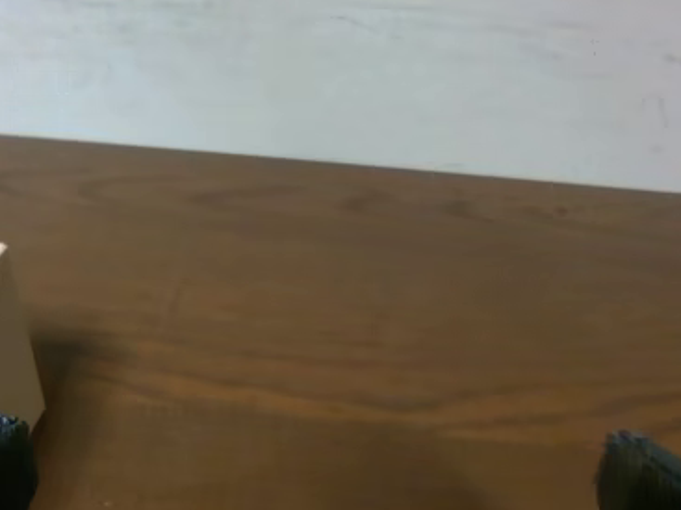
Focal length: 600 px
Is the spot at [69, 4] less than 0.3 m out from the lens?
No
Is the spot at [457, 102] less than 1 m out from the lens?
Yes
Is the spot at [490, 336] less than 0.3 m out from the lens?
No
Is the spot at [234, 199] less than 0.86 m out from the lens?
Yes
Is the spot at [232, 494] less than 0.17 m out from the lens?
No
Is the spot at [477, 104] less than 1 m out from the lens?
Yes
